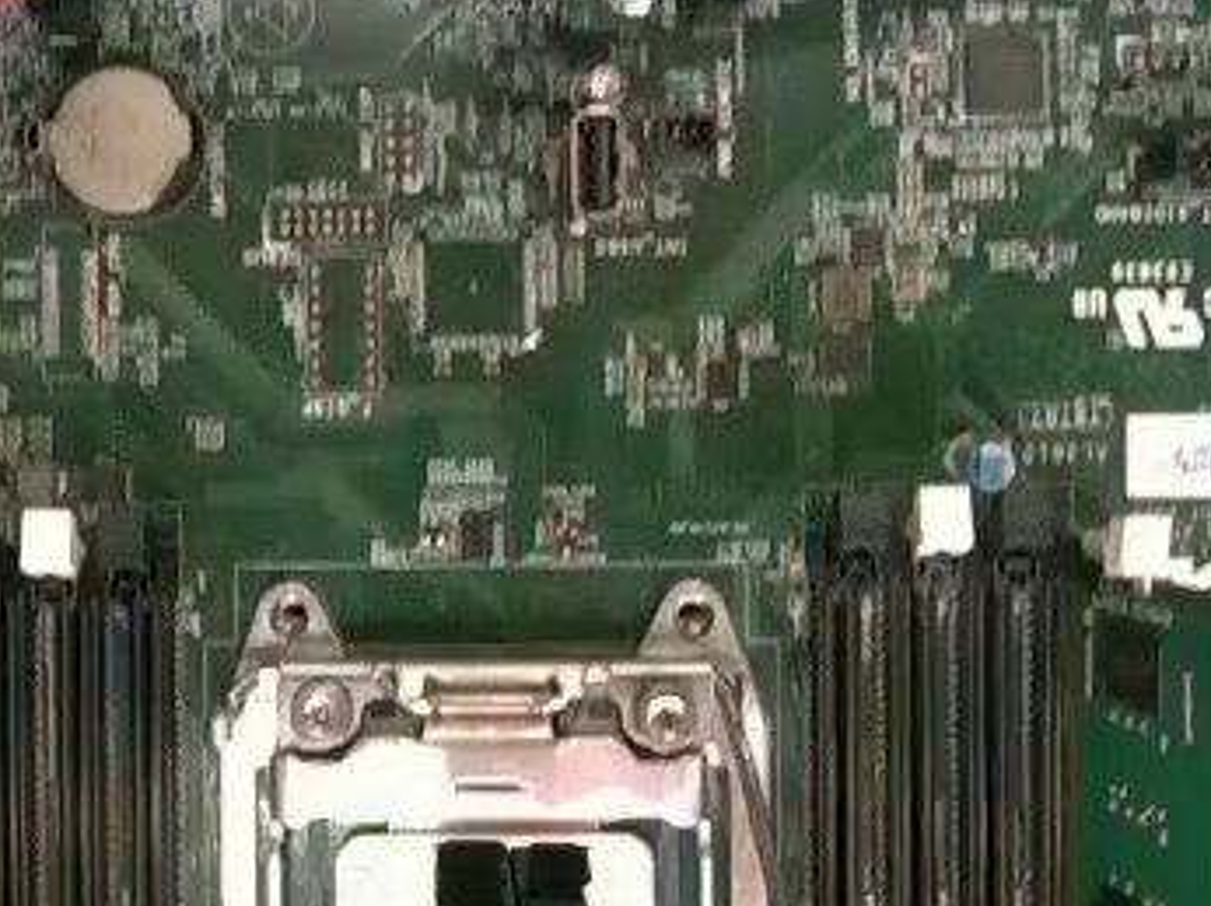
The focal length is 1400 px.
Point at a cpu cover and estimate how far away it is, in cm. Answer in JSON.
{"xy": [498, 708], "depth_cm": 18.7}
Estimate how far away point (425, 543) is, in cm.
19.4
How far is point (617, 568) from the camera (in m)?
0.19
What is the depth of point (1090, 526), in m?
0.19
